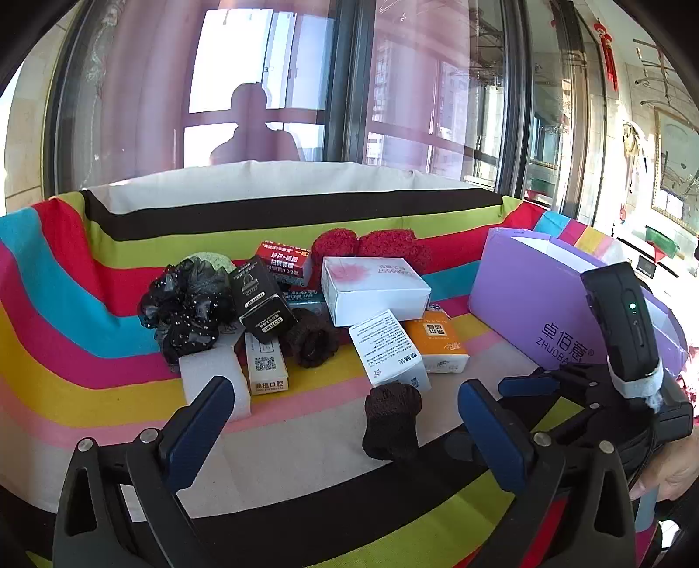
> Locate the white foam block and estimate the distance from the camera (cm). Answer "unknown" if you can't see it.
205,365, 18 centimetres
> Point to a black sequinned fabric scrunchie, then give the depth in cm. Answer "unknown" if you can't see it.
184,306, 20 centimetres
